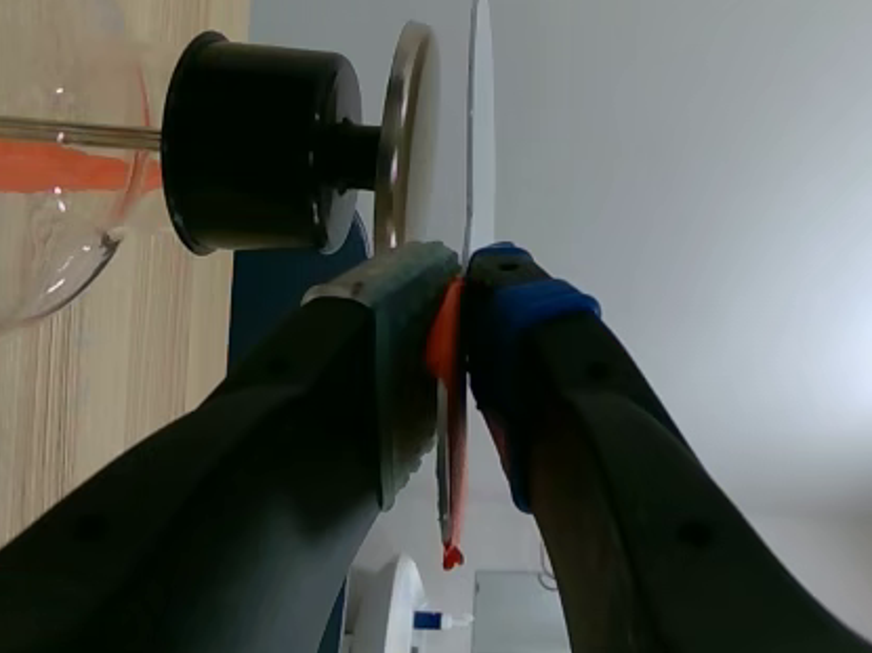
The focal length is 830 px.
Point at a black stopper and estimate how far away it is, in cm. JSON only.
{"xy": [267, 150], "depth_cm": 13.2}
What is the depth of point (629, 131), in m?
1.30
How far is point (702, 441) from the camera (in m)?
2.26
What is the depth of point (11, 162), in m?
0.13
